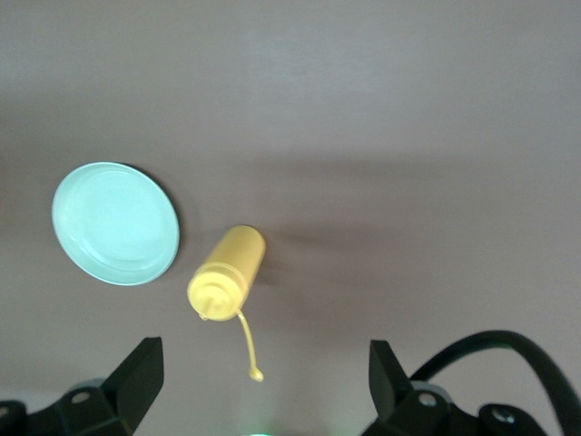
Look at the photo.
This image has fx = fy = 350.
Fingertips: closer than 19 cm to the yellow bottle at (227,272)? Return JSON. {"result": false}
